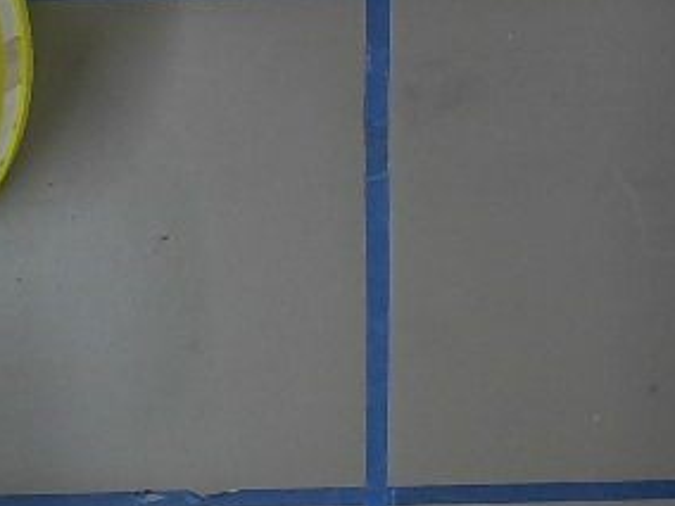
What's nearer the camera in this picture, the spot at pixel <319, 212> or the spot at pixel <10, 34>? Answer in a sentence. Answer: Comparing how far the spot at pixel <319, 212> and the spot at pixel <10, 34> are from the camera, the nearer is the spot at pixel <10, 34>.
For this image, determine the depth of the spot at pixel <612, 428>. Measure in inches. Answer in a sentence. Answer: The spot at pixel <612, 428> is at a depth of 20.2in.
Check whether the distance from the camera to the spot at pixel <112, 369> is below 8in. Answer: no
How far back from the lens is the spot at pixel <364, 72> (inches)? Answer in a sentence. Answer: The camera is separated from the spot at pixel <364, 72> by 18.1in.
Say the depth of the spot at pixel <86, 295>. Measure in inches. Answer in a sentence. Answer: From the viewpoint of this photo, the spot at pixel <86, 295> is 19.1in away.
